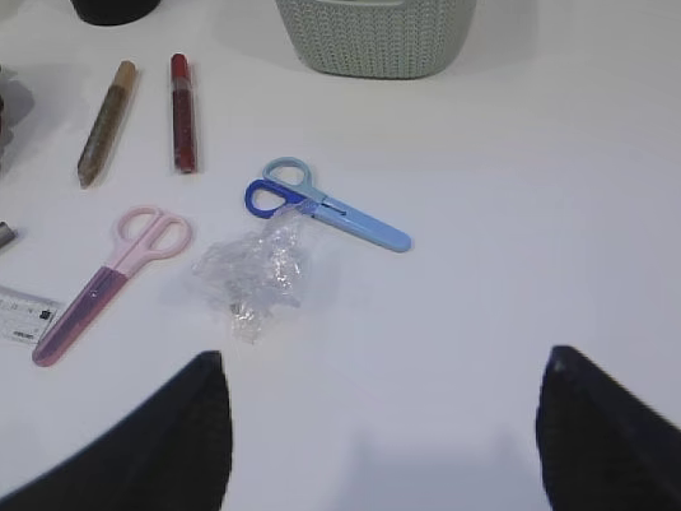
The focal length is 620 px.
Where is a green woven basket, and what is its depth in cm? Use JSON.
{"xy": [373, 10], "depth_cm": 44.2}
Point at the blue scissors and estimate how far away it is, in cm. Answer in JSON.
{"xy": [327, 208], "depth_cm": 42.1}
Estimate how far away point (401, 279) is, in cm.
39.3
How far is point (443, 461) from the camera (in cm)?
32.5
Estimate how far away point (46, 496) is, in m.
0.073
